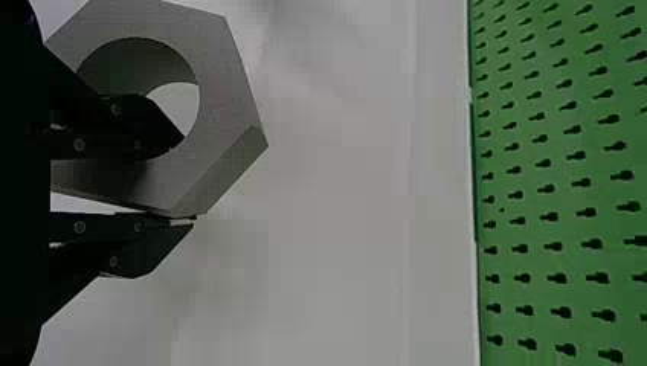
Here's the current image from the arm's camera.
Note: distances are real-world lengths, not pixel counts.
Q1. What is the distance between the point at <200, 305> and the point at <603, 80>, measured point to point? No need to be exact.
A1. About 724mm.

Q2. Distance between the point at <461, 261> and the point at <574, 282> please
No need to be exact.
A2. About 166mm.

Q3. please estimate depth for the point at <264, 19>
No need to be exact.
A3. About 420mm.

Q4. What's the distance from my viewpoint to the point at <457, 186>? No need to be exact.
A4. About 640mm.

